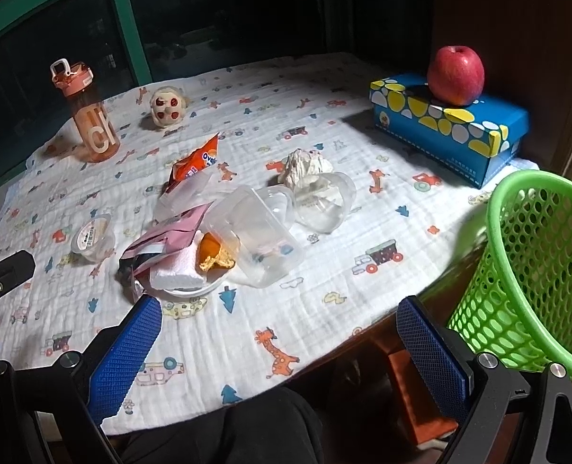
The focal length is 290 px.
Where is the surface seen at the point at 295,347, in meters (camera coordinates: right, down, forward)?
(0.008, 0.096, 0.229)

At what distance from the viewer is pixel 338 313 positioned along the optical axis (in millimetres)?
245

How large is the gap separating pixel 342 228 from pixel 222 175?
201mm

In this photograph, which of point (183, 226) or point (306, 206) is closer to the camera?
point (183, 226)

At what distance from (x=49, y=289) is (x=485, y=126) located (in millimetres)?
602

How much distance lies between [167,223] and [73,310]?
17.3 cm

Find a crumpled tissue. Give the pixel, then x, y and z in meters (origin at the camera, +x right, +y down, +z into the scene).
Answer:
(303, 166), at (0.020, -0.077, 0.335)

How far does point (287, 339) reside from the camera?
0.774 feet

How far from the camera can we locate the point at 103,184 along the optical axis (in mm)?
448

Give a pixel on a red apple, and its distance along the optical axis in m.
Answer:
(457, 74), 0.280 m

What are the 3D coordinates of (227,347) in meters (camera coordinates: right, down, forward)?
(-0.050, 0.101, 0.236)

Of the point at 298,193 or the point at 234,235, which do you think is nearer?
the point at 234,235

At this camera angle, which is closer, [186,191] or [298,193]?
[186,191]

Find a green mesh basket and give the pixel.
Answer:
[556,270]

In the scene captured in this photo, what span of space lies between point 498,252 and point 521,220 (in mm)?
178

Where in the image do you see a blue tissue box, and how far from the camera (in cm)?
(447,123), 31.5 cm

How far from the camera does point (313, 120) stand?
499mm

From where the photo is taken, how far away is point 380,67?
2.273 feet

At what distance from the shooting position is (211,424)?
29.6 centimetres

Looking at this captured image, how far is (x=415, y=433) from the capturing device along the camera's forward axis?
1.201ft

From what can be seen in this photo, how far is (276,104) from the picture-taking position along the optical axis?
1.873 feet
